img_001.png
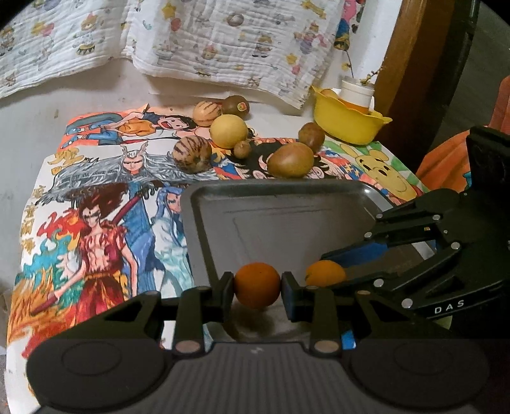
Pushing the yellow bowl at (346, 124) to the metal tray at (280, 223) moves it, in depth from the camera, closer
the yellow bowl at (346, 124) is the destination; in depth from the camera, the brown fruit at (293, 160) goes farther
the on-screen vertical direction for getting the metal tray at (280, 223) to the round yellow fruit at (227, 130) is up
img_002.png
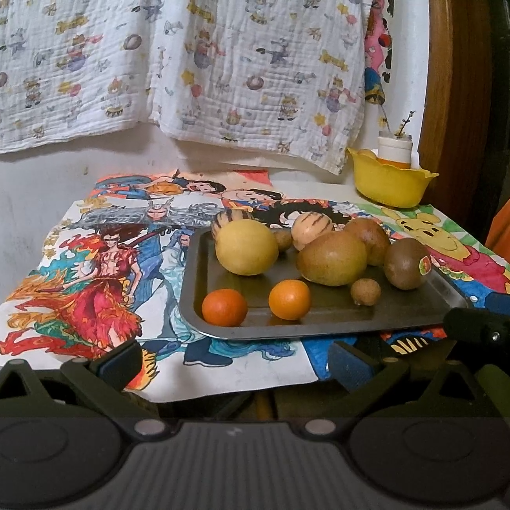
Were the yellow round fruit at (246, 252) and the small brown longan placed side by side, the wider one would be the yellow round fruit.
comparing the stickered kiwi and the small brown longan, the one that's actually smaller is the small brown longan.
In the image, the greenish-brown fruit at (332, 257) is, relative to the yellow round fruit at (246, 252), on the right.
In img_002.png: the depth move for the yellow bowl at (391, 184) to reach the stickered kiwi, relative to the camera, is closer
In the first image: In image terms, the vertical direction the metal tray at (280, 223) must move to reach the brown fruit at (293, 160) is up.
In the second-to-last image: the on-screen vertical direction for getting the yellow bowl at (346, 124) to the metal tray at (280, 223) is down
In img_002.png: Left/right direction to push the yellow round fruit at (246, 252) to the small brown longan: right.
